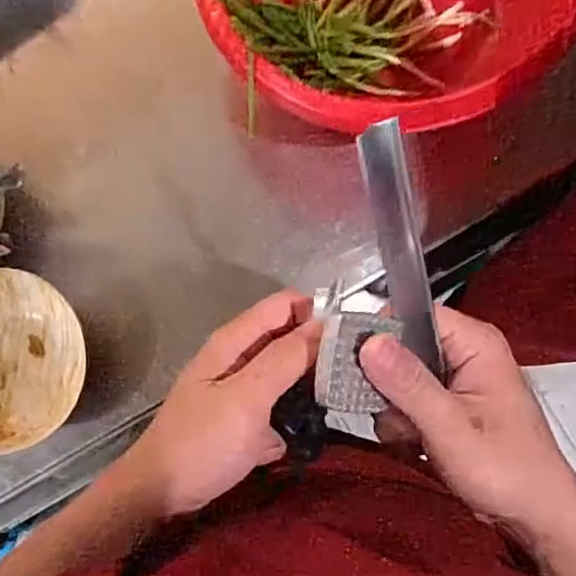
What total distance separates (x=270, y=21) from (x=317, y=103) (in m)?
0.097

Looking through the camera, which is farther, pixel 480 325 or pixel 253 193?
pixel 253 193

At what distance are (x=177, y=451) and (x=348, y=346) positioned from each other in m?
0.092

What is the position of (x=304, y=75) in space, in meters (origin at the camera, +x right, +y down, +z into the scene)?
(0.011, -0.174, 0.563)

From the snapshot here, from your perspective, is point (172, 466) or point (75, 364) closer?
point (172, 466)

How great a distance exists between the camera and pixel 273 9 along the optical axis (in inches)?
21.79

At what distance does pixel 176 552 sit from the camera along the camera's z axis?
0.280 m

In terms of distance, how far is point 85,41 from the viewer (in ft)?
2.180

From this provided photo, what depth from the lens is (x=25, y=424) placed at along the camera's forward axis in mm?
557

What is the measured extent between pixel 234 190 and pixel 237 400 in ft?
1.231

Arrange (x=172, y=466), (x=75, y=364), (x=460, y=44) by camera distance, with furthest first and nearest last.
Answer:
(x=460, y=44), (x=75, y=364), (x=172, y=466)

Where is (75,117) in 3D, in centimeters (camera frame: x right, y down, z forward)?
(-21.3, -16.5, 63.0)

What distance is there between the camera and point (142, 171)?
62.1 cm

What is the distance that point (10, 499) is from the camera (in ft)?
1.924

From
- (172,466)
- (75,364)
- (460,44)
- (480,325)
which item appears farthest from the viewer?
(460,44)

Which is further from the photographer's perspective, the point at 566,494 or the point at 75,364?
the point at 75,364

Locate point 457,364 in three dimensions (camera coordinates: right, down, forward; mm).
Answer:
(80, 38, 301)

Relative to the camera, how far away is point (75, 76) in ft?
2.128

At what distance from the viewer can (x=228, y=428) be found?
27.5 centimetres

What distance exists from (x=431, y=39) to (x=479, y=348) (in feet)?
1.389

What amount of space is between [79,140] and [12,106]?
85 millimetres

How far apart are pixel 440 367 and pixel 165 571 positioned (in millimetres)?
168

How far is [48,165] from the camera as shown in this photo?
1.988 ft
